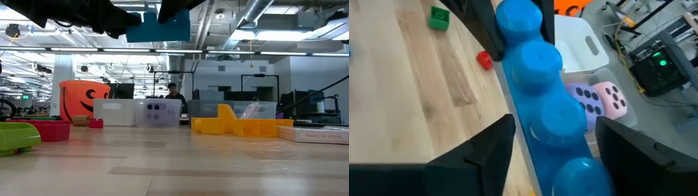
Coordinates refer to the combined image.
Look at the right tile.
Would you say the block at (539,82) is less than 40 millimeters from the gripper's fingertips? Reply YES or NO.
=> YES
